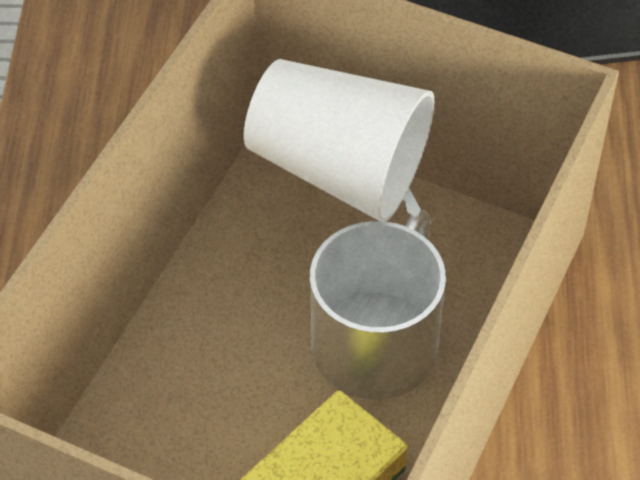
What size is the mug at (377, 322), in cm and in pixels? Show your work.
Physical span ≈ 11.7 cm
Opposite edges: (376, 221), (379, 399)
Apparent span = √((379 - 376)² + (399 - 221)²) = 178 px
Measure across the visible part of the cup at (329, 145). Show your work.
Physical span ≈ 7.4 cm
Opposite edges: (315, 185), (356, 76)
Apparent span = √((356 - 315)² + (185 - 76)²) = 116 px
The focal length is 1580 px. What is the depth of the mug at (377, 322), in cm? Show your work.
Distance = focal length · physical span / apparent span = 1580 · 11.7 / 178 = 103.9 cm
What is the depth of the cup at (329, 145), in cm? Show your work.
Distance = focal length · physical span / apparent span = 1580 · 7.4 / 116 = 100.8 cm
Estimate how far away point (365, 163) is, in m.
0.97
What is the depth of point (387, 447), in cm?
98.3
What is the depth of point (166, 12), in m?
1.26
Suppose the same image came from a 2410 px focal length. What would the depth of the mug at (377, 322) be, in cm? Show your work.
Distance = focal length · physical span / apparent span = 2410 · 11.7 / 178 = 158.4 cm
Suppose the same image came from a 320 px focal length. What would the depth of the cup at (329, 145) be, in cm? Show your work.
Distance = focal length · physical span / apparent span = 320 · 7.4 / 116 = 20.4 cm
